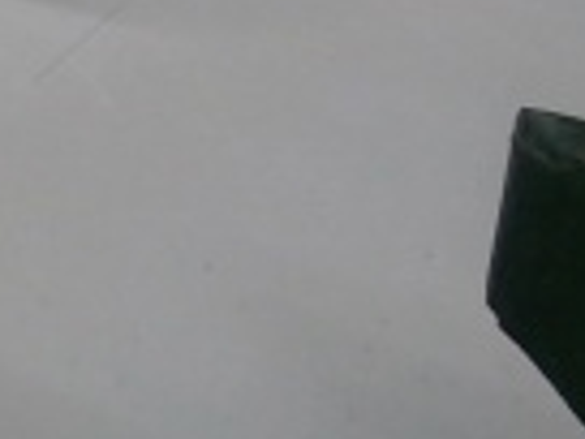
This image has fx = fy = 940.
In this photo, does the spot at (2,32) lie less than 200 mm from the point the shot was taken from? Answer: Nope
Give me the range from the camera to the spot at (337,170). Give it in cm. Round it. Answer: Approximately 22 cm
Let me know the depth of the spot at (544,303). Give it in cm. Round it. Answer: Approximately 10 cm
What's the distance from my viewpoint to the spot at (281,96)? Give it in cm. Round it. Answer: Approximately 24 cm
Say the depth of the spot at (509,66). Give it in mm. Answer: Approximately 251 mm
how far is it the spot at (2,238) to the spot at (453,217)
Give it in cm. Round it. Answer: Approximately 10 cm
